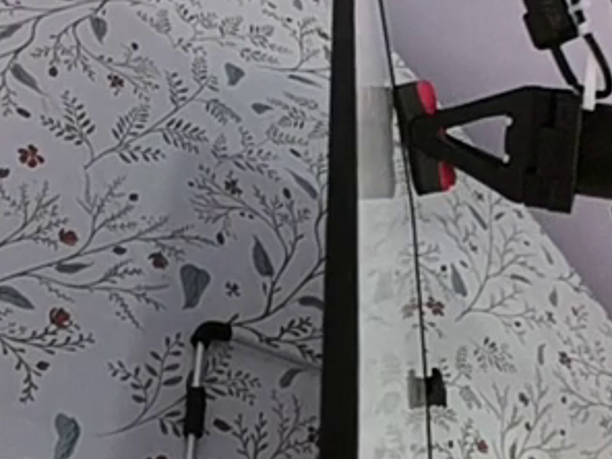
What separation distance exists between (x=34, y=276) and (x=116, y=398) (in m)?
0.078

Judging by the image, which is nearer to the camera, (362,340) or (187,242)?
(362,340)

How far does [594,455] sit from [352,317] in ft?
1.694

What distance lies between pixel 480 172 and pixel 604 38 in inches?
15.46

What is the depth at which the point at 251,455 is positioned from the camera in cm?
35.8

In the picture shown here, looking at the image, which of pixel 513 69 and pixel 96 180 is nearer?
pixel 96 180

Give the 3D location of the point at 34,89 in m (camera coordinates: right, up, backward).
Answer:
(-0.175, 0.094, -0.431)

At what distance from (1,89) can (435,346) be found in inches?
13.72

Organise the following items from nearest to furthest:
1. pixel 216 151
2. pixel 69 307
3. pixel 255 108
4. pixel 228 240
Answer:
pixel 69 307 → pixel 228 240 → pixel 216 151 → pixel 255 108

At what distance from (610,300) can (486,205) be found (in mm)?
219

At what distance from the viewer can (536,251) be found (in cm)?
69.3

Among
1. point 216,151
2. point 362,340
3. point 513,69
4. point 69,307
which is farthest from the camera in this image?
point 513,69

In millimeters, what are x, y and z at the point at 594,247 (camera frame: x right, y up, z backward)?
(332, -15, -767)

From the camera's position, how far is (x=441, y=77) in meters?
0.816

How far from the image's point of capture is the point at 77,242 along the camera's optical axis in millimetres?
379

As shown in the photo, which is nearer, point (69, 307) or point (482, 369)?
point (69, 307)

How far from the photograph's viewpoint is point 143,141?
0.459 metres

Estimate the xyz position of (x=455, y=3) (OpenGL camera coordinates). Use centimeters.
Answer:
(17.0, 26.5, -78.0)

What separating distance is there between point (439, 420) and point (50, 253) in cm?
27.3

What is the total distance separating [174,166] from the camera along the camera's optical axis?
0.462 metres

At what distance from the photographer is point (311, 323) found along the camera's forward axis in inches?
17.49

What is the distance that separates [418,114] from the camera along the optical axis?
0.413m

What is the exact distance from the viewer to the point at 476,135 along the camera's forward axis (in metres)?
0.422
